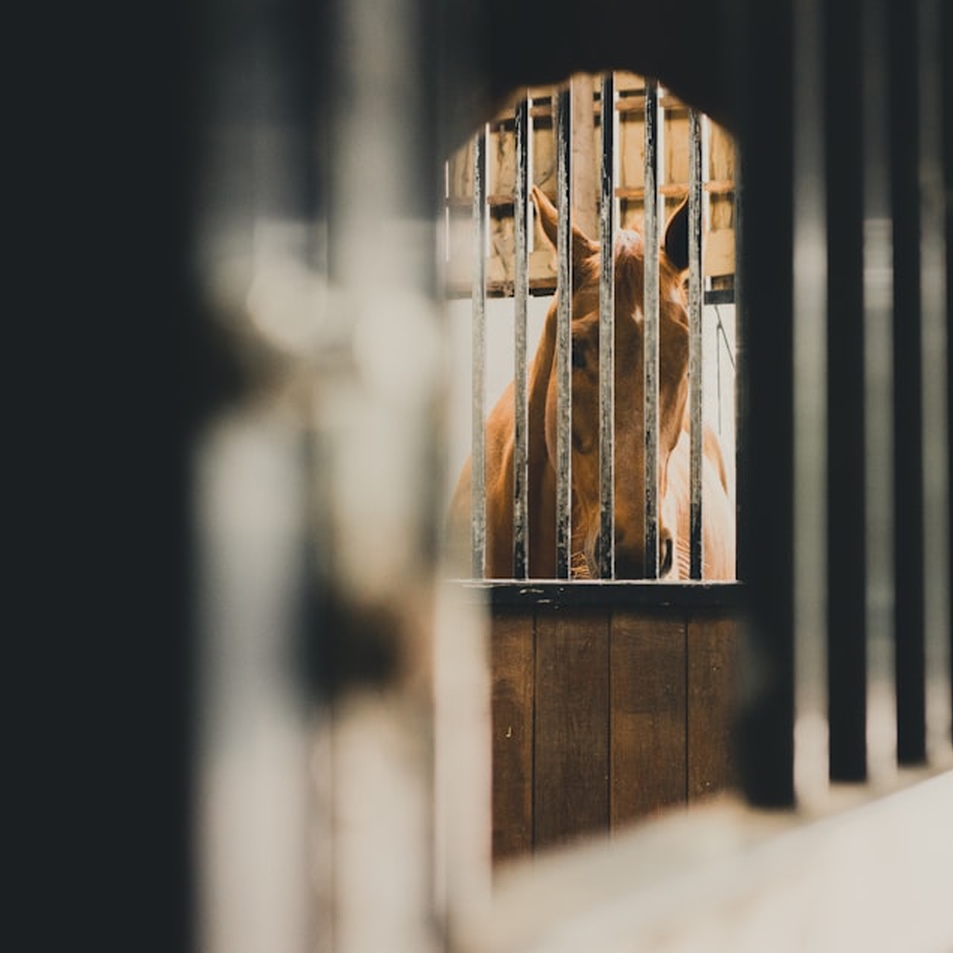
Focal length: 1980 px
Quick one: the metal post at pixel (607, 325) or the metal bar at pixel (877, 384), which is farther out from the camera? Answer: metal post
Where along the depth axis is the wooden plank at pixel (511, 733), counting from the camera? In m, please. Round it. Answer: 3.3
